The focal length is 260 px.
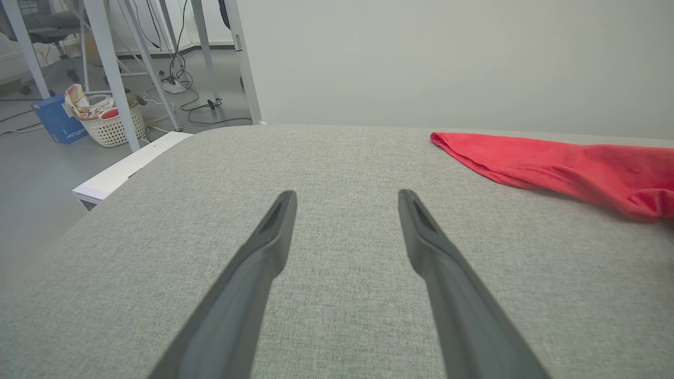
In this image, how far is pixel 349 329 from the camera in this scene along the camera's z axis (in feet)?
0.528

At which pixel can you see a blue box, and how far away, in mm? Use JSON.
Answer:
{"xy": [56, 121], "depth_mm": 1094}

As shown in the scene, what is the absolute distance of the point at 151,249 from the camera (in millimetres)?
218

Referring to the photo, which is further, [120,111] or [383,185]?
[120,111]

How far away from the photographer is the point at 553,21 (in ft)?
1.485

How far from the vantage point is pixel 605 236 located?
20.4 centimetres

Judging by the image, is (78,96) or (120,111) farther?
(78,96)

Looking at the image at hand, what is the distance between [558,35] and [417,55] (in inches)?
10.17

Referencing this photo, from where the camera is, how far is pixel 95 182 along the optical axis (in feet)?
2.046

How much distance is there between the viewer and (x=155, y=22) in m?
2.061

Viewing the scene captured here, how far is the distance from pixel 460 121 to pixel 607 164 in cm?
37.6

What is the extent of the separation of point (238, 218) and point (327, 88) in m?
0.455

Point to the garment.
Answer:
(553, 162)

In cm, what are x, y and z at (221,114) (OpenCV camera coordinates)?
(-62.4, -36.4, 139.3)

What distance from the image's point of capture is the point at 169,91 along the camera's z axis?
167.4 centimetres

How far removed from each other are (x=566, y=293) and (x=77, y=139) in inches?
69.87

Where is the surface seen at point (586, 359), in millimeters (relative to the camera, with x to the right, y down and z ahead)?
(147, 105, 140)

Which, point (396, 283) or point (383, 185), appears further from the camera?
point (383, 185)

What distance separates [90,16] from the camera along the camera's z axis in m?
0.699

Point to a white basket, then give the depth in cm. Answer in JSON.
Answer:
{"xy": [112, 122], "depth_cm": 106.7}
